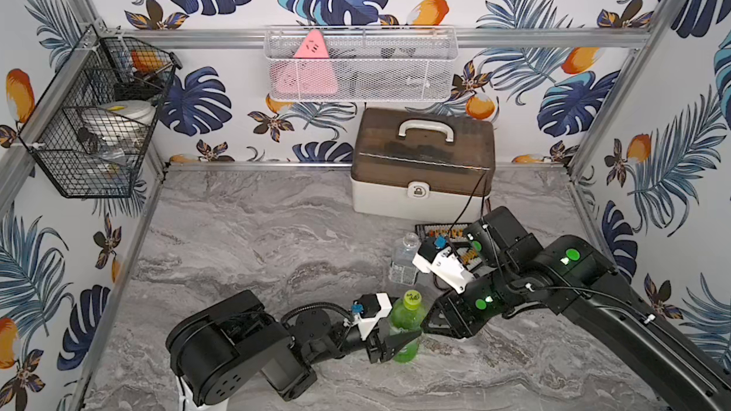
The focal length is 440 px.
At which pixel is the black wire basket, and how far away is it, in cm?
(90, 133), 84.1 cm
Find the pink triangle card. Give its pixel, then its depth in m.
(311, 71), 0.920 m
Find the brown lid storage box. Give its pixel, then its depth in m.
(405, 164), 0.968 m
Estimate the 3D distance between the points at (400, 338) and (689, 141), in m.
0.688
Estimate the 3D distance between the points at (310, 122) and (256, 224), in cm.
31.0
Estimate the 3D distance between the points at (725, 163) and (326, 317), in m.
0.753
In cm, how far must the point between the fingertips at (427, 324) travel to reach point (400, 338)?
7.5
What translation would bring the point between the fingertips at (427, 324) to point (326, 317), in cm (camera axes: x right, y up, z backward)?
-16.3, 0.9, -0.5
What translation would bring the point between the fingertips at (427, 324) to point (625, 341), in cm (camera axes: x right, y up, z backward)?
16.0, 4.3, 24.8
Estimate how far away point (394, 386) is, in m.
0.861
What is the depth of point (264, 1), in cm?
90.6
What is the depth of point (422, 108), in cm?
113.2
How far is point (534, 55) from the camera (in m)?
1.007
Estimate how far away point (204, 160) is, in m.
1.285
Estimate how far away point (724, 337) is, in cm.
77.2
